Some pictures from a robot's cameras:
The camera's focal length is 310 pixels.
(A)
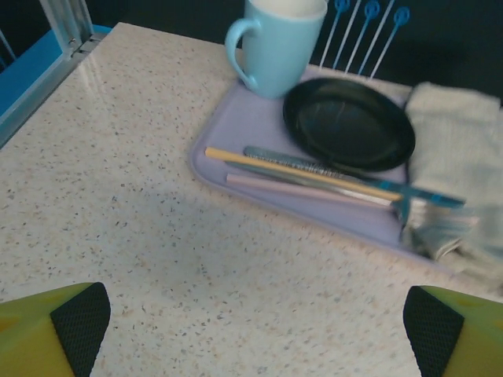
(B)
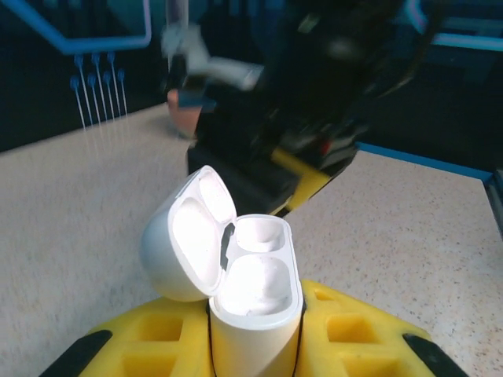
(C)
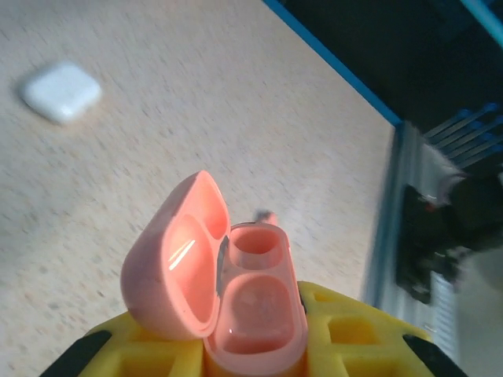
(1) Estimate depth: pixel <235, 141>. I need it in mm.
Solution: 367 mm or so.
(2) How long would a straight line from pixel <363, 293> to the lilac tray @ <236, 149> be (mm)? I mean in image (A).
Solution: I get 178 mm.
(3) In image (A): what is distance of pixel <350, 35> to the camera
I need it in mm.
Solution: The camera is 393 mm from pixel <350, 35>.
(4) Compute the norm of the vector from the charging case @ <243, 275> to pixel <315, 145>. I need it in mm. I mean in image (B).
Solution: Somewhere around 102 mm.
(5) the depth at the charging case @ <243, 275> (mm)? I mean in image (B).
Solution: I'd estimate 76 mm.
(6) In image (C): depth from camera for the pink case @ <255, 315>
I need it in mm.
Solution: About 68 mm.
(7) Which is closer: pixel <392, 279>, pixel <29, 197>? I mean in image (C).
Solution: Pixel <29, 197> is nearer.
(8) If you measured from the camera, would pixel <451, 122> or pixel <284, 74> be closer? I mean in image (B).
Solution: pixel <284, 74>
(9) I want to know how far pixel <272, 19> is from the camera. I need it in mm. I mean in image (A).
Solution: About 286 mm from the camera.
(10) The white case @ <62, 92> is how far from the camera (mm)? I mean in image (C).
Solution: I'd estimate 257 mm.
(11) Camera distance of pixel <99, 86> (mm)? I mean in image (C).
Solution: That's 284 mm.
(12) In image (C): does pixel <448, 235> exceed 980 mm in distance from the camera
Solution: no
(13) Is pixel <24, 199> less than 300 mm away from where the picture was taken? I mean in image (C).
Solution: yes
